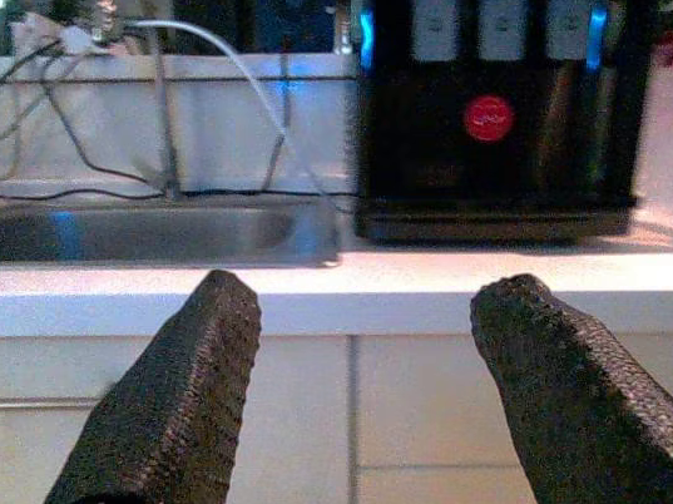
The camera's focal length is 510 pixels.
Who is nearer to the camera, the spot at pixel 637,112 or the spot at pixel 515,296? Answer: spot at pixel 515,296
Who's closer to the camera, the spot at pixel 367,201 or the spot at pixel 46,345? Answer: spot at pixel 46,345
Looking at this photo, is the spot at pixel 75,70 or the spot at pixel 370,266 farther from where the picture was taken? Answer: spot at pixel 75,70
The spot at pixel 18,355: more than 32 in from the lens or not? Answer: no
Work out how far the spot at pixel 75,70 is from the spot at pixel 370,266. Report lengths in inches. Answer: 25.1
